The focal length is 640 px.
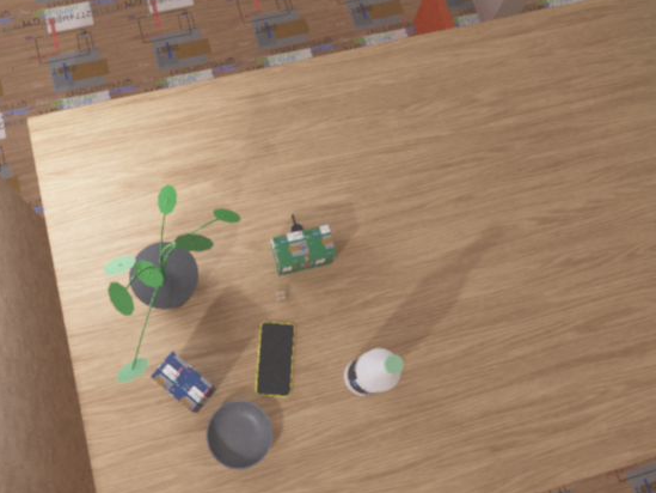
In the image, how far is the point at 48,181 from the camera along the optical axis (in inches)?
54.25

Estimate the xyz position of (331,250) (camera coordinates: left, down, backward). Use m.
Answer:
(-0.007, 0.009, -1.336)

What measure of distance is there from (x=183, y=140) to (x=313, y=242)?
394 millimetres

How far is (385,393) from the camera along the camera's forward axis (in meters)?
1.350

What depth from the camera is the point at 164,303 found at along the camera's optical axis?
1.220 m

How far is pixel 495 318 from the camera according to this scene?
1.423 m

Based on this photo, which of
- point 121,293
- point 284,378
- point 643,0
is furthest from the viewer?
point 643,0

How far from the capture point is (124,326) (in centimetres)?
131.7

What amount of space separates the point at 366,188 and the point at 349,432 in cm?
53.4

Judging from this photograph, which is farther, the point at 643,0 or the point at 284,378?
the point at 643,0

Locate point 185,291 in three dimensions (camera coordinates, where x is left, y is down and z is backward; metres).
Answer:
(0.276, 0.087, -1.231)

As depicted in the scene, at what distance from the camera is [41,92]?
7.188 ft

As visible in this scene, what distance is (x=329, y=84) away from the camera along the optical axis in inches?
60.06

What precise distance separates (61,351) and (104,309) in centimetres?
63.9

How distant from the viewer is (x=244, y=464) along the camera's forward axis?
1.256 meters

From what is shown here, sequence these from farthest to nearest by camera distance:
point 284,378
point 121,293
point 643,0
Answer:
point 643,0
point 284,378
point 121,293

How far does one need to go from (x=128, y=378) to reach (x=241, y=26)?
1.633 metres

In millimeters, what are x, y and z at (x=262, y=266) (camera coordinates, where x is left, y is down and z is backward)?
(143, 43, -1388)

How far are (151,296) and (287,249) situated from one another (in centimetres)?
29.2

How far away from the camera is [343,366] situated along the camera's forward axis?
135.4 centimetres

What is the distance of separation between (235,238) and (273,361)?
0.280 meters
